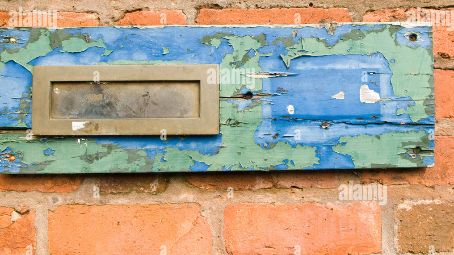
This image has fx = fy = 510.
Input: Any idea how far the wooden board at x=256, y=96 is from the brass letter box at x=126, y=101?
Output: 17.3 cm
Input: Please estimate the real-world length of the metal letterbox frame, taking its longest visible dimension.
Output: 24.3 cm
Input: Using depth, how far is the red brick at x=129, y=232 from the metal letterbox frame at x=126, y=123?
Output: 15.4 cm
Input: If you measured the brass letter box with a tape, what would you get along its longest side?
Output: 24.6 cm
